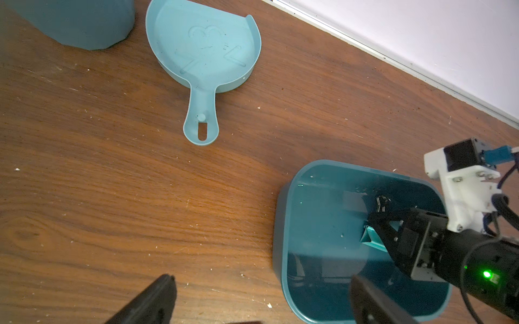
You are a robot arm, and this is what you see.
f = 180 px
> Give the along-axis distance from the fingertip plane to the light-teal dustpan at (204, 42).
24.1 cm
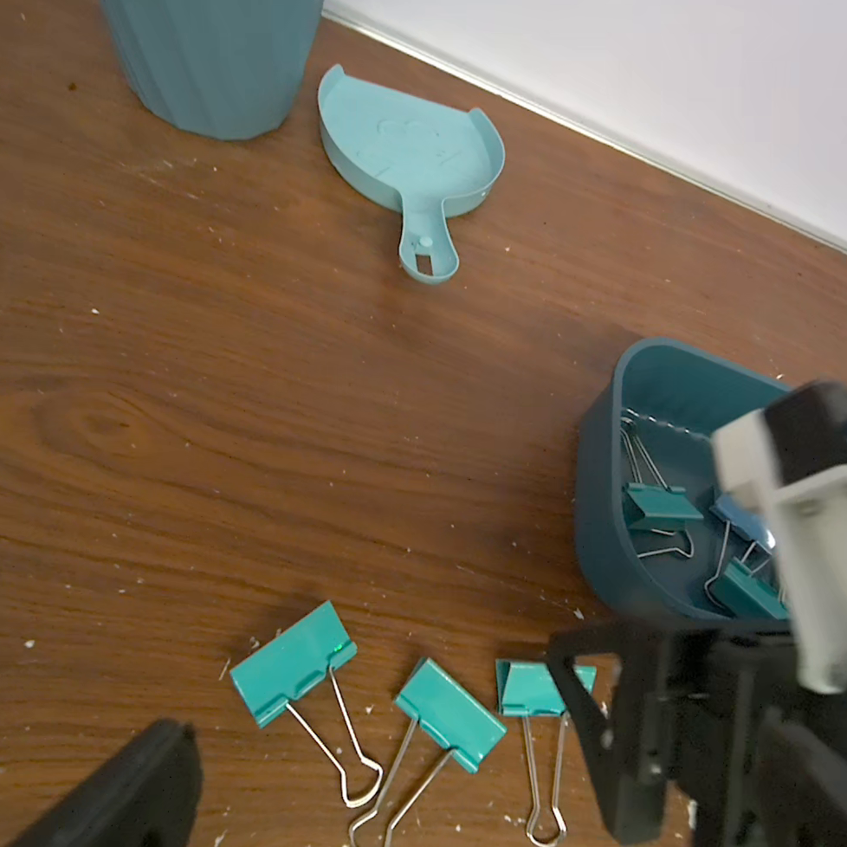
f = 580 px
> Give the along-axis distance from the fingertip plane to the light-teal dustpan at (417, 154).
41.1 cm
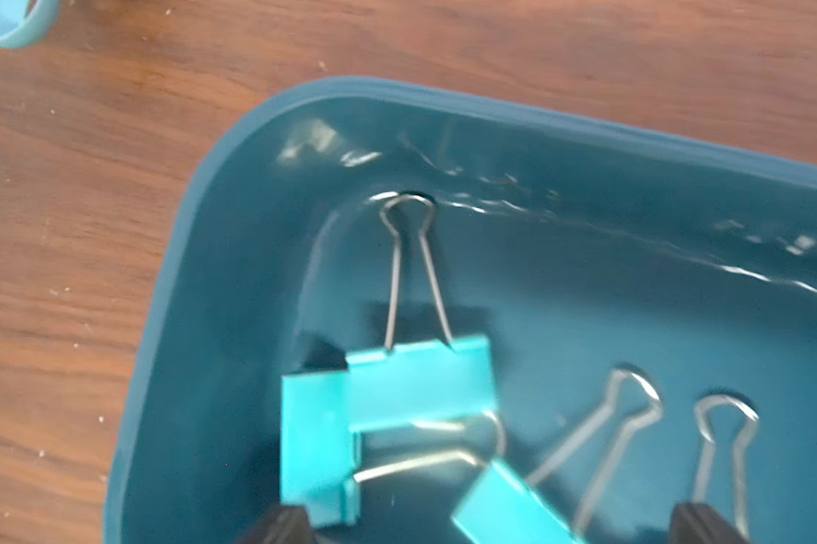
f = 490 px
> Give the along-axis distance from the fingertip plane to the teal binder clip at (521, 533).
5.2 cm
